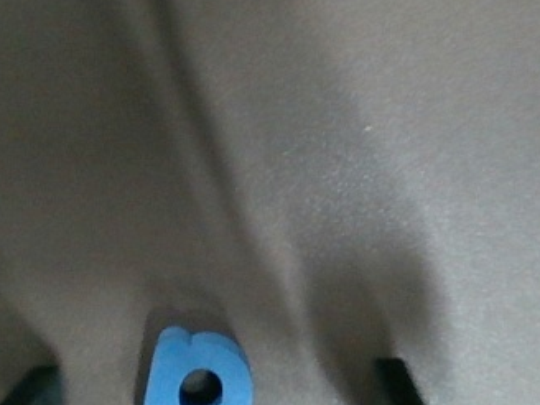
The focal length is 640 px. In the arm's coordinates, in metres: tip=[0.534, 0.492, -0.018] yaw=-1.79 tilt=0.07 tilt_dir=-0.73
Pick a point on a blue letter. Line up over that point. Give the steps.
Blue letter: pixel (193, 400)
Spot straight below the gripper: (220, 377)
Error right in the image ≈ -0.006 m
Error up in the image ≈ 0.001 m
Image right, in the arm's axes = (cos(yaw), sin(yaw)) = (cos(-1.79), sin(-1.79)) = (-0.217, -0.976)
Image up, in the arm's axes = (-sin(yaw), cos(yaw)) = (0.976, -0.217)
Move = error right × image right + error up × image up = -0.006 × (-0.217, -0.976) + 0.001 × (0.976, -0.217) = (0.002, 0.006) m
Goal = tip + move = (0.534, 0.492) + (0.002, 0.006) = (0.536, 0.498) m
Distance to move = √(0.002² + 0.006²) = 0.006 m
Already lined up (within 0.02 m)? 0.006 < 0.02, so yes
